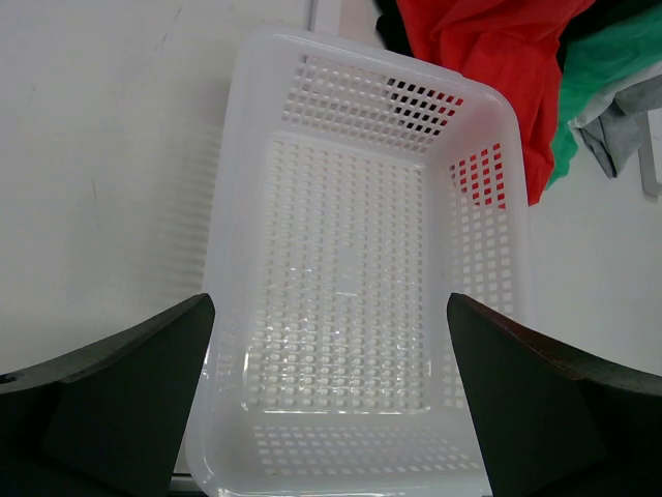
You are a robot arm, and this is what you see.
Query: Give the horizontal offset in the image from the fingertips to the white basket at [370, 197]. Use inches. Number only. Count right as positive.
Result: +1.6
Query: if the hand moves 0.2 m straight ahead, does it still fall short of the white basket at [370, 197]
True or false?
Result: True
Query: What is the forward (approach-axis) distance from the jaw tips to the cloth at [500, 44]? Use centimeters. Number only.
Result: 34.6
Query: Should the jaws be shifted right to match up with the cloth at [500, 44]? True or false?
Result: True
